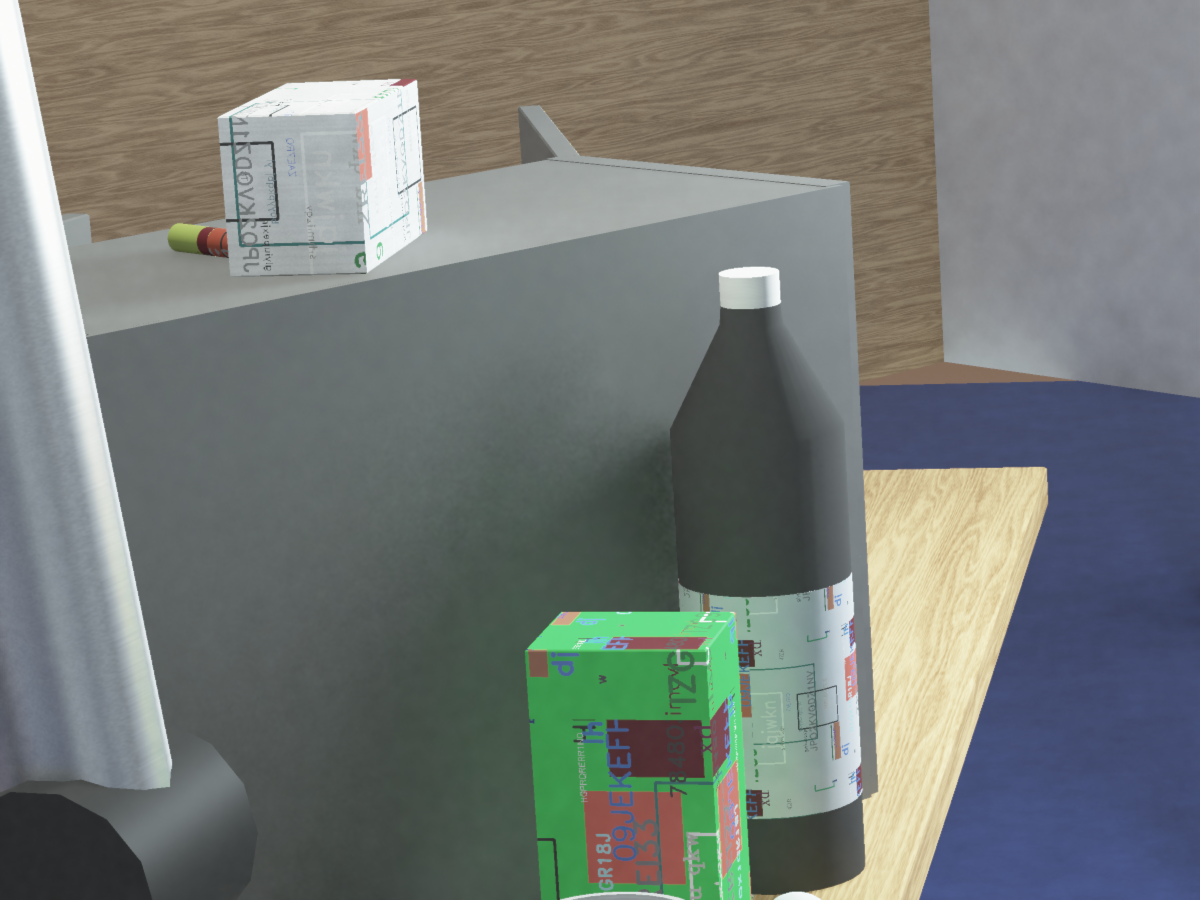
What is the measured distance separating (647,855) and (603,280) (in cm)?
31.3

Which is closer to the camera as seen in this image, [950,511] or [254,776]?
[254,776]

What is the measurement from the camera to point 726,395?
79.48 inches

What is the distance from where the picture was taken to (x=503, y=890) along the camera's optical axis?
2039 mm

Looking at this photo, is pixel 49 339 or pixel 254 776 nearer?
pixel 49 339

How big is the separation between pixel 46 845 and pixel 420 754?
0.344 m

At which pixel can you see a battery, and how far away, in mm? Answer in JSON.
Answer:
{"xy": [198, 240], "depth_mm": 2032}

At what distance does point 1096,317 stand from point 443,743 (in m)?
4.462

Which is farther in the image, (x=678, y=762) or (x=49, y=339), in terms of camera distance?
(x=678, y=762)

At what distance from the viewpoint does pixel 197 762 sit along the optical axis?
1749mm

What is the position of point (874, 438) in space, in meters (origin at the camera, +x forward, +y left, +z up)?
(6.088, -0.410, 0.017)

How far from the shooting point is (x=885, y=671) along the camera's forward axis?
8.070 ft

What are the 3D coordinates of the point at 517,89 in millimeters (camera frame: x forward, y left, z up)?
(5971, 121, 528)

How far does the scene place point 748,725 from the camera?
2.040 metres

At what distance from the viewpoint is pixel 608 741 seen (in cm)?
187.3

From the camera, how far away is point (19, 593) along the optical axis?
167.6 cm

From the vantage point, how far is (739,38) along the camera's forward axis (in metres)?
6.252

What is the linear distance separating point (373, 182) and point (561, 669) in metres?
0.266
